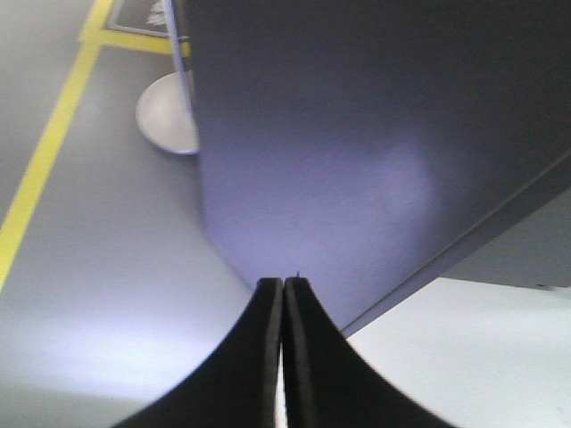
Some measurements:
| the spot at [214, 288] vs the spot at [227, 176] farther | the spot at [214, 288] |
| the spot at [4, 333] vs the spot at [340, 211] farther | the spot at [4, 333] |
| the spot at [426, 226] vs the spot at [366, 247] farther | the spot at [366, 247] |
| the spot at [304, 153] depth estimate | 0.491 metres |
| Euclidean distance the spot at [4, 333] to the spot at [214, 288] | 0.445 metres |
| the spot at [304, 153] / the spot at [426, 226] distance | 0.155 metres |
